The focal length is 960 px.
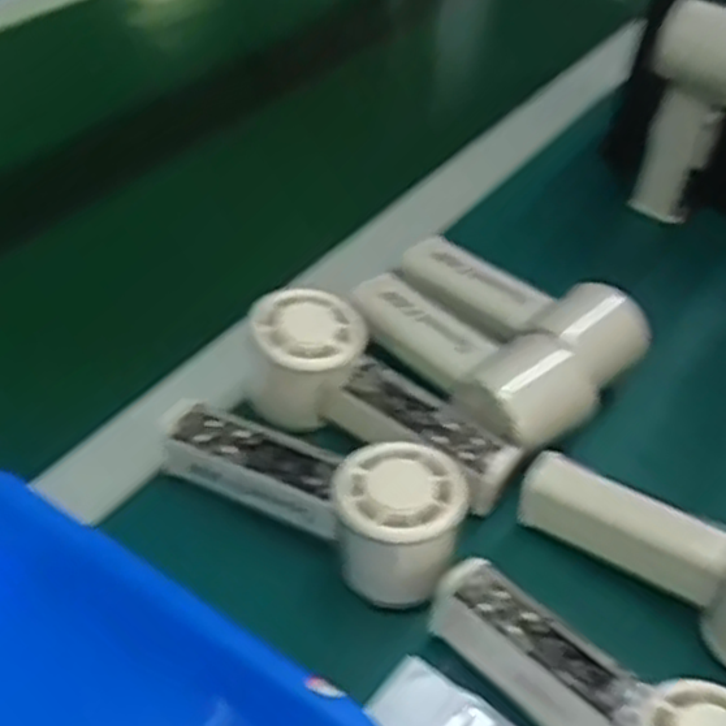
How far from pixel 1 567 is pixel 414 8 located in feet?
4.137

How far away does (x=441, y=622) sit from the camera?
42.3 centimetres

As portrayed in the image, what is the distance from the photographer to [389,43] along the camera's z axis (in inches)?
59.94

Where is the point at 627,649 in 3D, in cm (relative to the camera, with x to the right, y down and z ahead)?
(13.1, 14.1, 46.3)

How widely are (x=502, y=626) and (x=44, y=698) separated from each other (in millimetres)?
197

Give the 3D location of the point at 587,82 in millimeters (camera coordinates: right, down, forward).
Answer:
(158, -197, 672)

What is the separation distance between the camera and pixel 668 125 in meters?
0.663

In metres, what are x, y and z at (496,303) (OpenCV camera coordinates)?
(0.079, -0.035, 0.568)

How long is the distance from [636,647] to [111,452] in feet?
0.982

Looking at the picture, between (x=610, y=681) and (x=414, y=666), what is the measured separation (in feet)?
0.295

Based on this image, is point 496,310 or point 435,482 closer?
point 435,482

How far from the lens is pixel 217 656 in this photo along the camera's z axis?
40.4 centimetres

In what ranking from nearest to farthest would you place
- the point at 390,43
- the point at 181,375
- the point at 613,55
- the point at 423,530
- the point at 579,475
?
1. the point at 423,530
2. the point at 579,475
3. the point at 181,375
4. the point at 613,55
5. the point at 390,43

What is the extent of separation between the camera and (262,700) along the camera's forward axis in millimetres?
396

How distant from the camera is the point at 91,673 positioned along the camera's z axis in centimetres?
41.3

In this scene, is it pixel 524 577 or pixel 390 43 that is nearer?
pixel 524 577

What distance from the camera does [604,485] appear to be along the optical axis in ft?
1.513

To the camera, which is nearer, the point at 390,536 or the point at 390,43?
the point at 390,536

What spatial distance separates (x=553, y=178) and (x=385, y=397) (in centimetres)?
29.0

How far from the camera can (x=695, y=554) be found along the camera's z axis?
436mm

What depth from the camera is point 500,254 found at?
73.5 cm

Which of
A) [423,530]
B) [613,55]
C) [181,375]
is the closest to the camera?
[423,530]

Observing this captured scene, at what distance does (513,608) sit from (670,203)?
0.386 meters
